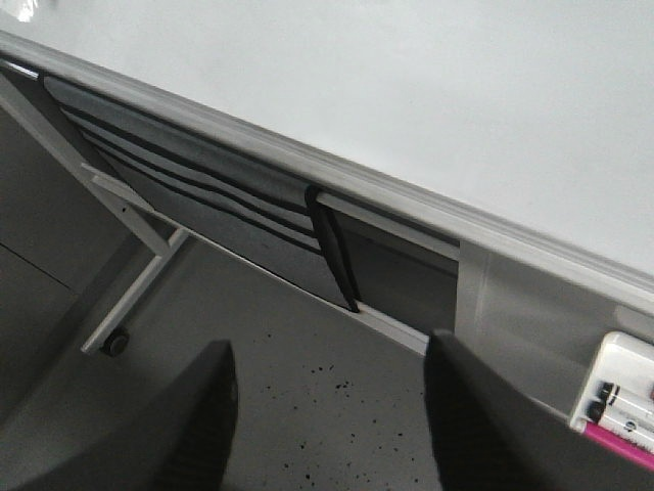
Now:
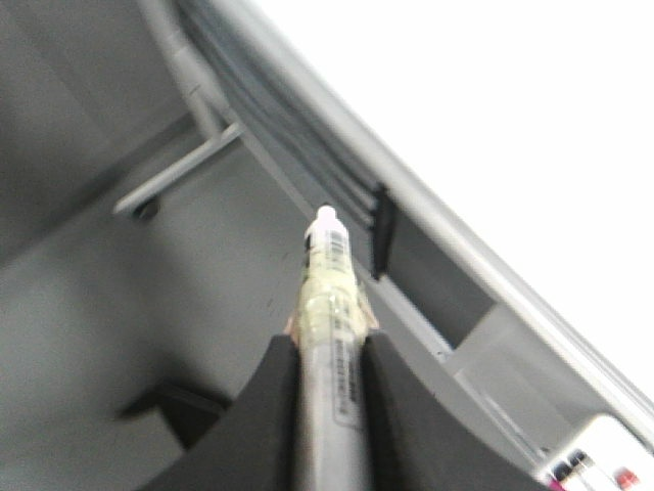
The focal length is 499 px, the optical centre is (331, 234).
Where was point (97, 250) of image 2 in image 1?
[78, 403]
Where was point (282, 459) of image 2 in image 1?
on the gripper
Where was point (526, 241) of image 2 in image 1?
[444, 164]
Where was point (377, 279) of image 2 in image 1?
[357, 311]
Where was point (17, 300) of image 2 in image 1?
[10, 485]
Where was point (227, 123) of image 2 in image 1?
[171, 230]
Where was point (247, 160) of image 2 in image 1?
[203, 258]
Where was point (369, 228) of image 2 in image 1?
[321, 253]
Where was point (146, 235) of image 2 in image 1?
[125, 369]
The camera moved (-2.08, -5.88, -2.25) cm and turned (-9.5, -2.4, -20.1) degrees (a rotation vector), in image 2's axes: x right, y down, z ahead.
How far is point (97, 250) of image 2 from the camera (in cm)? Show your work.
In image 1: (78, 403)
Lens distortion: small
With the camera's turn undone = (78, 403) rotated by (9.5, 2.4, 20.1) degrees = (83, 226)
Shift in y = 226 − 250 = -24 px
Pixels from centre = 226 − 234 = -8 px
Depth = (focal length × move down − pixels from centre × move ahead) ÷ shift = (499 × (-5.88) − (-8) × (-2.25)) ÷ (-24) = (-2934.12 − 18) ÷ (-24) = -2952.12 ÷ (-24) = 123.0 cm
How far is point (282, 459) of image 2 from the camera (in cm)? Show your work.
In image 1: it moves with the camera, so can't triangulate
Depth by eye ≈ 7.4 cm
